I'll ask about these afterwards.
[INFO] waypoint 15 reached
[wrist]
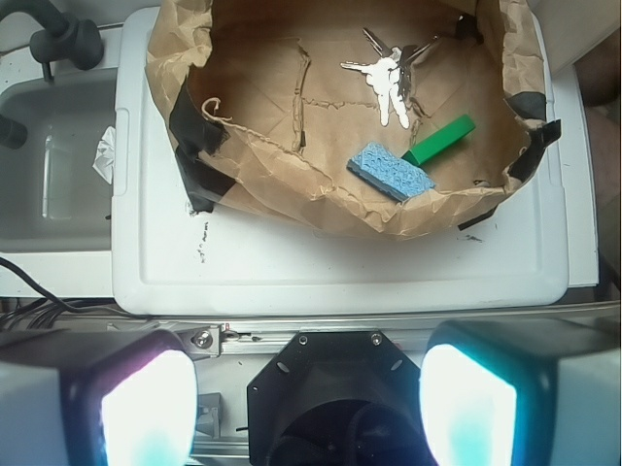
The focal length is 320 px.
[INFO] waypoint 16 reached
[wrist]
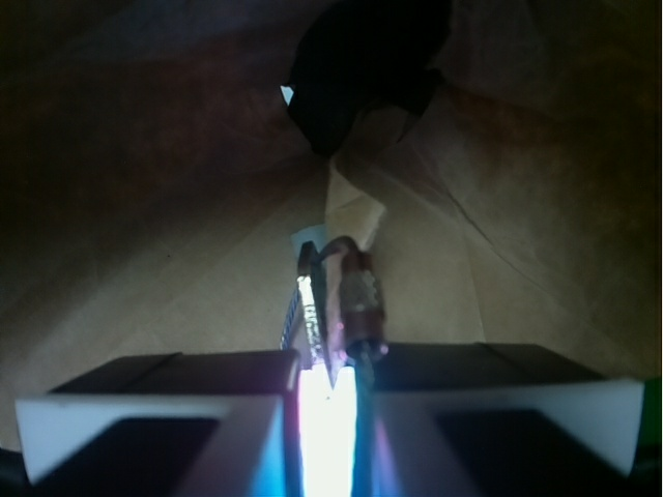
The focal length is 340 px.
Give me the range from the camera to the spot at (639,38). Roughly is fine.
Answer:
roughly 4 centimeters
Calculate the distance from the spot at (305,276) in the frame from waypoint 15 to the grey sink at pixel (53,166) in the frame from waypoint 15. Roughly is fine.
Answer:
roughly 26 centimeters
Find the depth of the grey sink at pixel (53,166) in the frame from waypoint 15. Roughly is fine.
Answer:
roughly 29 centimeters
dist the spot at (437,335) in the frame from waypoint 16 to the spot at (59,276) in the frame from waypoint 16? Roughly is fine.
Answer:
roughly 8 centimeters
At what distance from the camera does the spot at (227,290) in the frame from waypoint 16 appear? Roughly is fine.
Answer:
roughly 8 centimeters
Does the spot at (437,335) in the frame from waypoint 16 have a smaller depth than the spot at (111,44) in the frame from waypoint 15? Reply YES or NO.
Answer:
YES
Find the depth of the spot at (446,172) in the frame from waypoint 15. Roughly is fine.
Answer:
roughly 27 centimeters
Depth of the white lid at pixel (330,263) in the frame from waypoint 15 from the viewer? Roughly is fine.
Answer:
roughly 27 centimeters
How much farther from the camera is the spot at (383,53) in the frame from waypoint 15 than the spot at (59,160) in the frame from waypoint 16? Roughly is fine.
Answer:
22 centimeters
